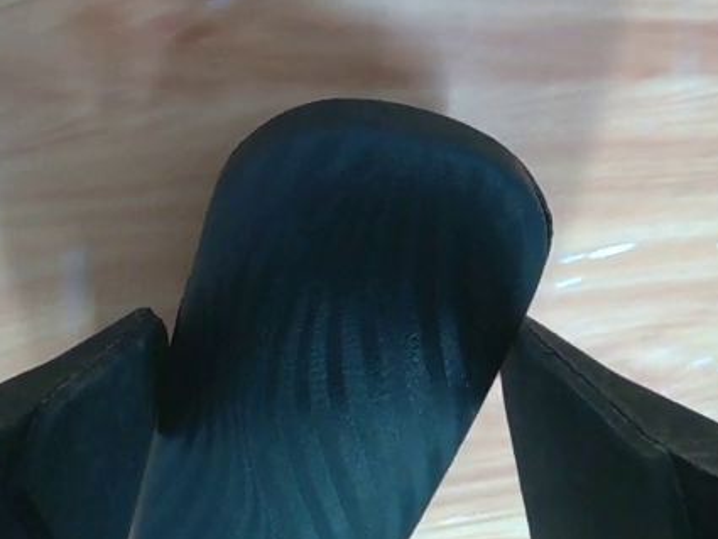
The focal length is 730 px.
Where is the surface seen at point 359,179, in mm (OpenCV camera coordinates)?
(0, -15, 119)

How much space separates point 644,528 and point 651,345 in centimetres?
14.6

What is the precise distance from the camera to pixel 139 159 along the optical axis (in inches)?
5.52

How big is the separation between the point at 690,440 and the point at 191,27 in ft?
0.335

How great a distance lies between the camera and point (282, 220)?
0.399 feet

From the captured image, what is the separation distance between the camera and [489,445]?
226 mm

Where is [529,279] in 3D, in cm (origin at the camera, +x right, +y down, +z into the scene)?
(3.1, 0.2, 13.5)

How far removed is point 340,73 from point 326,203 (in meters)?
0.035

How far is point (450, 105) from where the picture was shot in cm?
15.3

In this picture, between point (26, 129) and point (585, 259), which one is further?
point (585, 259)

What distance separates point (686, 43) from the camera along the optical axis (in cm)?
16.0

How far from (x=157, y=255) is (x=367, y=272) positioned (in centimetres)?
5.3

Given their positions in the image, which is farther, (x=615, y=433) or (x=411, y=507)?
(x=411, y=507)

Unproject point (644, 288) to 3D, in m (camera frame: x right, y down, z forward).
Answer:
(0.079, 0.005, 0.203)

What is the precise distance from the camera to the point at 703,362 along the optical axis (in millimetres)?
231

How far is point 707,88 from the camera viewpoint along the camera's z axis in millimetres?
169

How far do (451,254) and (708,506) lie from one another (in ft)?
0.210

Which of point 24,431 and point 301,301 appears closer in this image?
point 24,431

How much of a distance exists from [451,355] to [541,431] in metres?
0.021

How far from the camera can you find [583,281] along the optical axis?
0.195 m

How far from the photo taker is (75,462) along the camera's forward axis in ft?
0.325

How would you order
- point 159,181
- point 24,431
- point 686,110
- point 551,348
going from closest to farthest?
point 24,431 < point 551,348 < point 159,181 < point 686,110

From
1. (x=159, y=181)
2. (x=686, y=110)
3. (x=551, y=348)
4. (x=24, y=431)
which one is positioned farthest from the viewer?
(x=686, y=110)
